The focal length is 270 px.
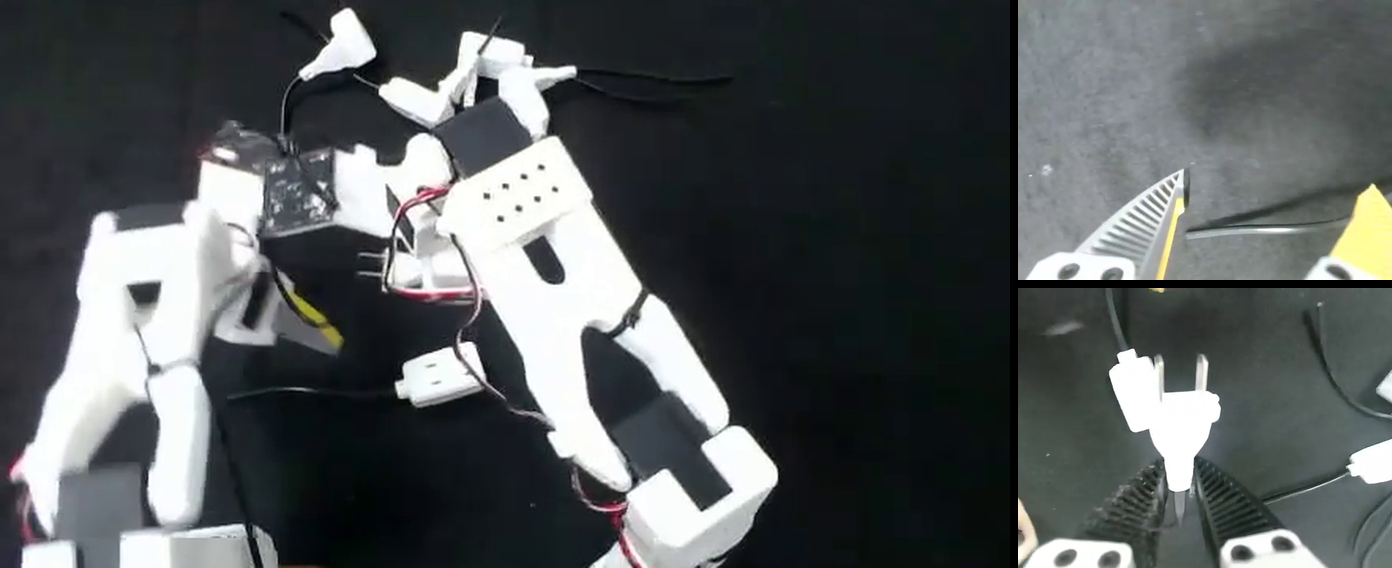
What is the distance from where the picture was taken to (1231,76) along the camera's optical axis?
0.420 ft

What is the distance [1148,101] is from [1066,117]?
0.145 ft

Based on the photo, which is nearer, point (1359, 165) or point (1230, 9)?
point (1230, 9)

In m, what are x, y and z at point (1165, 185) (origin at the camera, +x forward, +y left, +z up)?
(0.111, 0.014, -0.021)

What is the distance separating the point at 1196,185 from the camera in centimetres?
15.0

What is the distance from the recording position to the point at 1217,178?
14.8 centimetres

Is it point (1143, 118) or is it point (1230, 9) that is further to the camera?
point (1143, 118)

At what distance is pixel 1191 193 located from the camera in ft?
0.498

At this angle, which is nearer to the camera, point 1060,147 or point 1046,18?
point 1046,18

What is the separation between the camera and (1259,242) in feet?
0.529

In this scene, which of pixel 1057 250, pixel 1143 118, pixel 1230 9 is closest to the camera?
pixel 1230 9

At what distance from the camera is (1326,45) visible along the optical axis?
121 millimetres

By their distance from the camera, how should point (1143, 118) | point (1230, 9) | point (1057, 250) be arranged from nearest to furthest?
point (1230, 9) < point (1143, 118) < point (1057, 250)

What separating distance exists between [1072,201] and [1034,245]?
0.046m

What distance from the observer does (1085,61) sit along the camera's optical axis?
5.05 inches

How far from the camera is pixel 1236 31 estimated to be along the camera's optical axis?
0.395 feet

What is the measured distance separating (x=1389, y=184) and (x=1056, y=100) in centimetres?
18.2

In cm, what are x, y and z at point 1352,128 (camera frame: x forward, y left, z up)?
(13.5, -7.7, 0.4)

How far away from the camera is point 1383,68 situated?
0.124 metres

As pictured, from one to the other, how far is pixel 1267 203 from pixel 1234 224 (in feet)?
0.078

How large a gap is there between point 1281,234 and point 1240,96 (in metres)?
0.088

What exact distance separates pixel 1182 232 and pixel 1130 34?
11.4 centimetres

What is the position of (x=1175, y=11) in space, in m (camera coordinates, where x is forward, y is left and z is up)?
(0.119, 0.010, 0.055)
